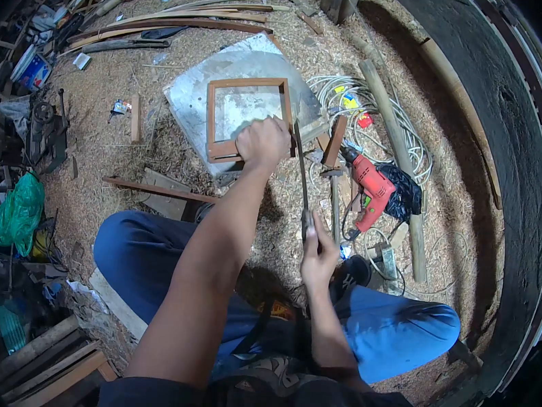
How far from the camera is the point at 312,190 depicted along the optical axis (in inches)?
25.34

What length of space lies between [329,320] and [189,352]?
28.7 centimetres

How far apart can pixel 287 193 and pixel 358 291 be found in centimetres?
38.4

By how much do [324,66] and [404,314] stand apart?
31.29 inches

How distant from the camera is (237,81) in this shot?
1.391 ft

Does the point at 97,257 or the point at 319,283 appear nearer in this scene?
the point at 97,257

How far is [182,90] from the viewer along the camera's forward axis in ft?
1.44

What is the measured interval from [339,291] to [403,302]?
9.14 inches

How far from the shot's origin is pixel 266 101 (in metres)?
0.45

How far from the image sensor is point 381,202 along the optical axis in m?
0.57

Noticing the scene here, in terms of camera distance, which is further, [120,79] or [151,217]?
[120,79]

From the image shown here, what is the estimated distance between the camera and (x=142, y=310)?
10.16 inches

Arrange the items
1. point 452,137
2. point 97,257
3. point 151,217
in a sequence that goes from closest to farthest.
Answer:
point 97,257
point 151,217
point 452,137

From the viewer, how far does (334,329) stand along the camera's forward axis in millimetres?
341

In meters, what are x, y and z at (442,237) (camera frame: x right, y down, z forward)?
(0.671, 0.127, 0.611)

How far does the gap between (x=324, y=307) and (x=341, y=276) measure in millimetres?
327

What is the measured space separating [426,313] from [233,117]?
2.050ft

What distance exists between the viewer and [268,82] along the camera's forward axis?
0.43 metres

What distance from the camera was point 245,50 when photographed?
436 millimetres

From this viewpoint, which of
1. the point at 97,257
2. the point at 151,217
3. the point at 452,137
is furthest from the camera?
the point at 452,137

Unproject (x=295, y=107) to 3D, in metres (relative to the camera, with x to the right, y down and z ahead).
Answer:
(0.058, -0.226, 0.458)

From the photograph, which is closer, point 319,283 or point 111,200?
point 319,283

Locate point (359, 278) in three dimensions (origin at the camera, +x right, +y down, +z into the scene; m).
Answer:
(0.306, 0.254, 0.649)
